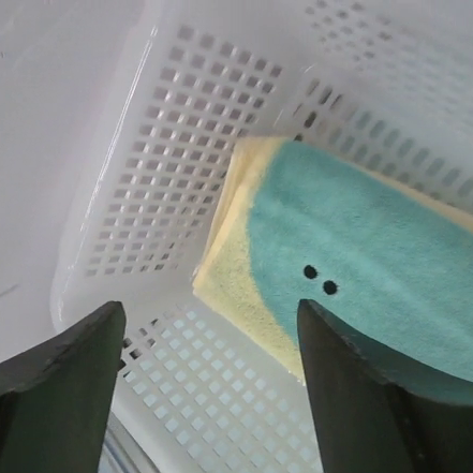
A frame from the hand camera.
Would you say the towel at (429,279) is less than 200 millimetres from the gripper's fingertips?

Yep.

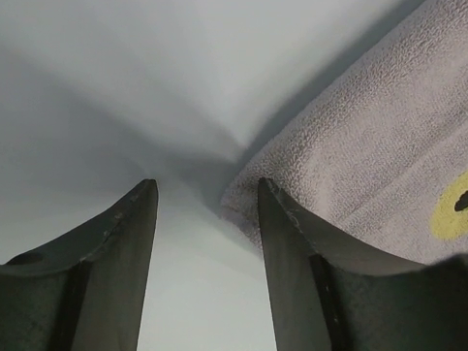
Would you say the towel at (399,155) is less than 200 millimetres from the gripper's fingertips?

Yep.

